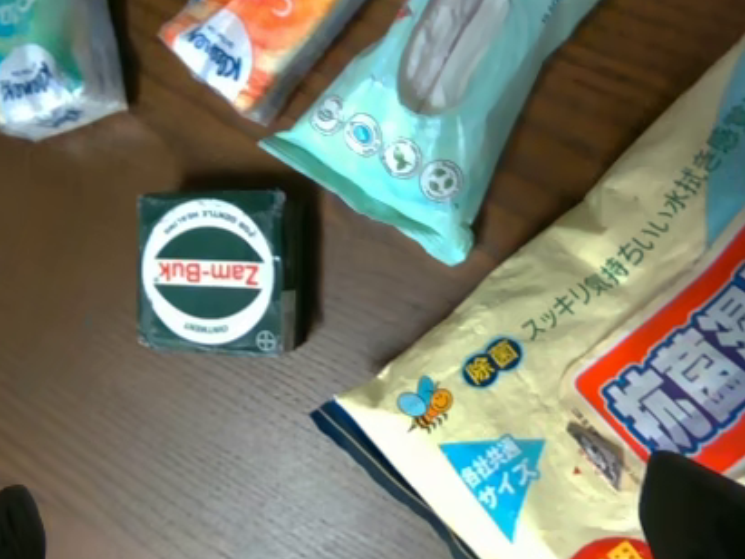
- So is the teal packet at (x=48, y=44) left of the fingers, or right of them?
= left
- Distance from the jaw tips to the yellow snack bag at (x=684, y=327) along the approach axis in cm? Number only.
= 7.1
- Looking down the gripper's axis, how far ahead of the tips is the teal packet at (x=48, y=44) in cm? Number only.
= 17.8
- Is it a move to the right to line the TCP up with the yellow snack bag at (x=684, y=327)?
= yes
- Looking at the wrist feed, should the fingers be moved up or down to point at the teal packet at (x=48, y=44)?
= up
